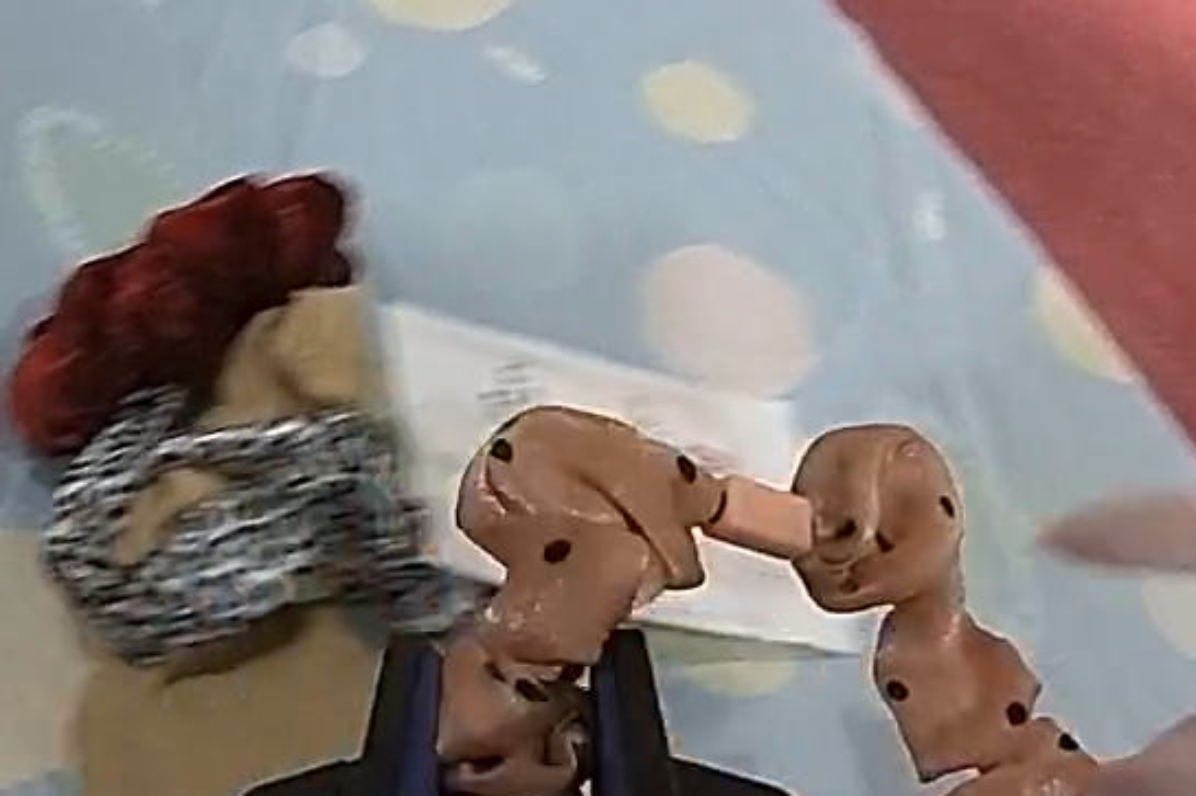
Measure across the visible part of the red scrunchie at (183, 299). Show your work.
True span ≈ 8.6 cm
Edges: (13, 419), (348, 196)
Span in pixels = √((348 − 13)² + (419 − 196)²) = 402 px
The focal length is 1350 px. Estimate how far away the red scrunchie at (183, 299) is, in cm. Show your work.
Depth = focal length × true span ÷ span in pixels = 1350 × 8.6 ÷ 402 = 28.9 cm
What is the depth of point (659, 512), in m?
0.13
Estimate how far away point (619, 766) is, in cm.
9.9
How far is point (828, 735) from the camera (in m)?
0.27
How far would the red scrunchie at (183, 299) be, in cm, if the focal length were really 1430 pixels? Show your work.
Depth = focal length × true span ÷ span in pixels = 1430 × 8.6 ÷ 402 = 30.6 cm
